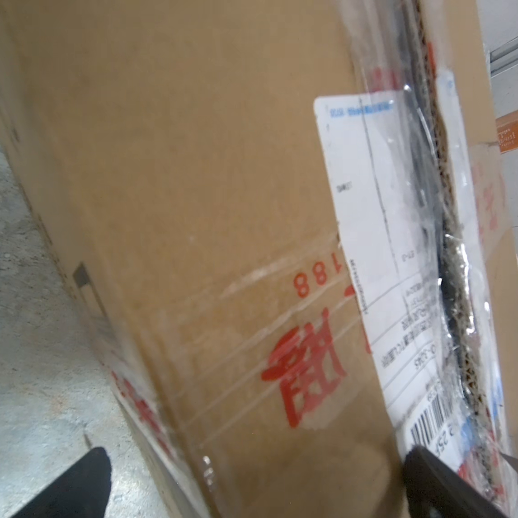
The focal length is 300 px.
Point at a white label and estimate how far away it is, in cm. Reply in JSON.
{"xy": [365, 145], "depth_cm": 8.7}
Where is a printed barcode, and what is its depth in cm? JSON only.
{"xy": [434, 415], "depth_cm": 10.4}
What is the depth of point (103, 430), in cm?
15.8
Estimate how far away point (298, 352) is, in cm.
7.2
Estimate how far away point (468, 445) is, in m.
0.117
